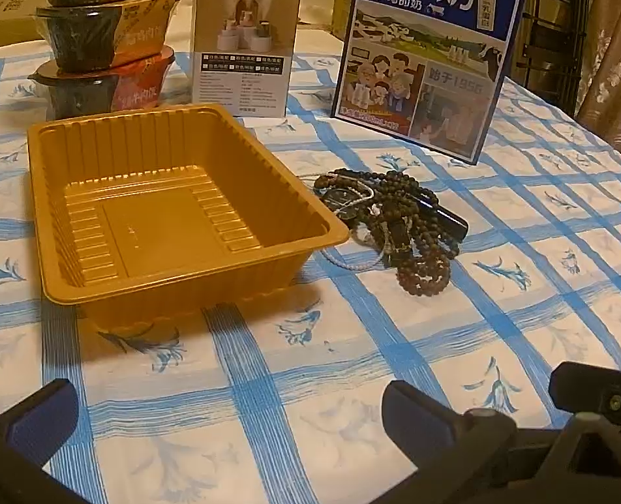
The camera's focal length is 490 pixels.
I need to know which is nearer the camera, the spot at column 46, row 244 or the spot at column 113, row 156.
Options: the spot at column 113, row 156 | the spot at column 46, row 244
the spot at column 46, row 244
camera to the spot at column 128, row 286 distance pls
Options: 18.8cm | 27.8cm
27.8cm
What's the distance to the spot at column 40, row 100 from the camera position?
Options: 101.3cm | 62.1cm
62.1cm
